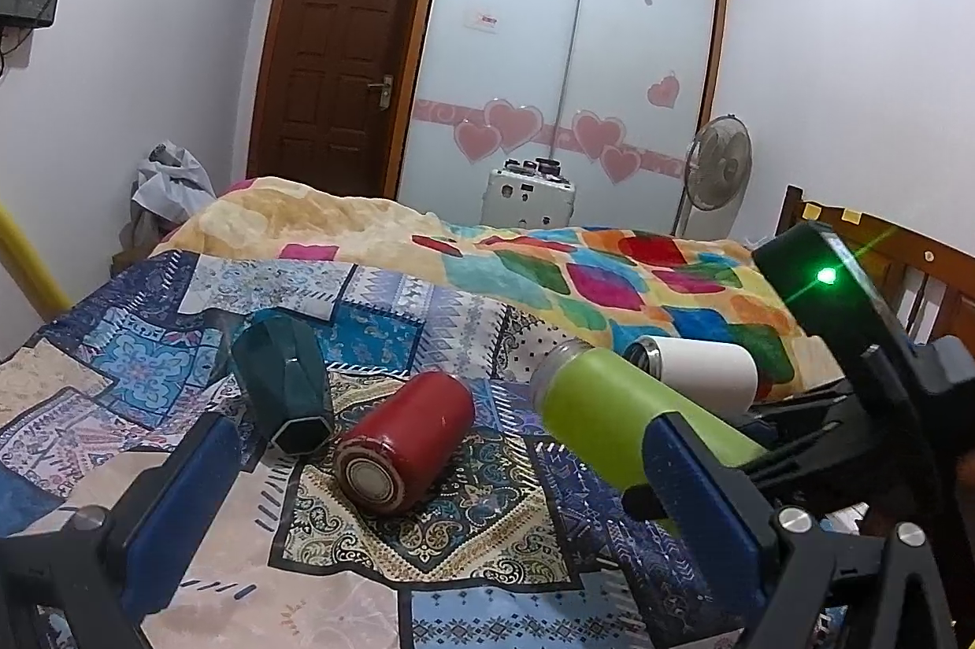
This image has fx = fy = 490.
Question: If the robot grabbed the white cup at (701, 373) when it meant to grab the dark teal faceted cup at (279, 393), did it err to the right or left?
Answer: right

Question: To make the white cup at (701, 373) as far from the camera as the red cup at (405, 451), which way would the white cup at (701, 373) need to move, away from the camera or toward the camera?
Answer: toward the camera

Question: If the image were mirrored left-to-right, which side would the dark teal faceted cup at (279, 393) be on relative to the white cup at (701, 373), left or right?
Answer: right

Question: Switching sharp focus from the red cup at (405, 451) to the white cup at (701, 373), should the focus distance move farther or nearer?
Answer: farther

